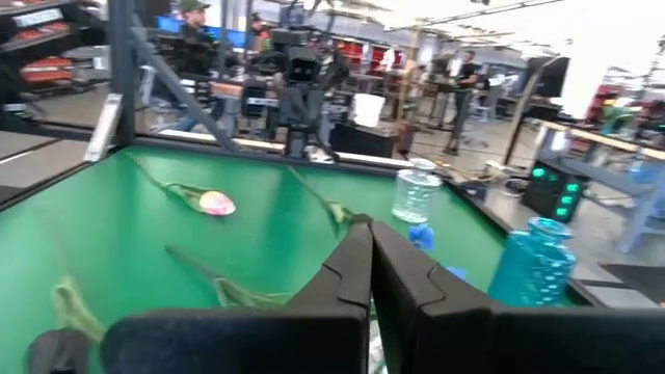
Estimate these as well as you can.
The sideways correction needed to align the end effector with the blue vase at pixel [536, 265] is 16.4 centimetres right.
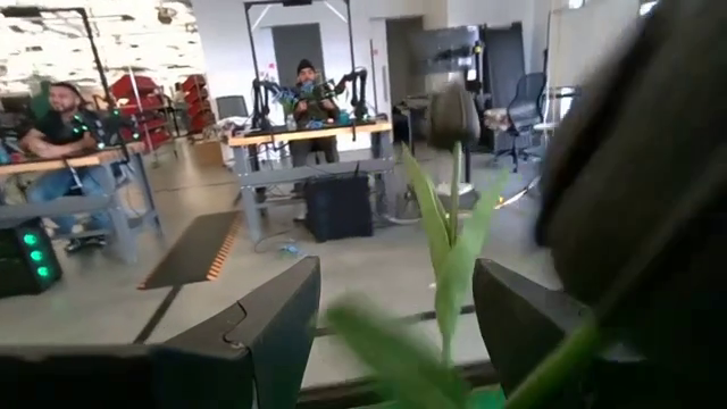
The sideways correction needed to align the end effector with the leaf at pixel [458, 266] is 4.0 centimetres right.
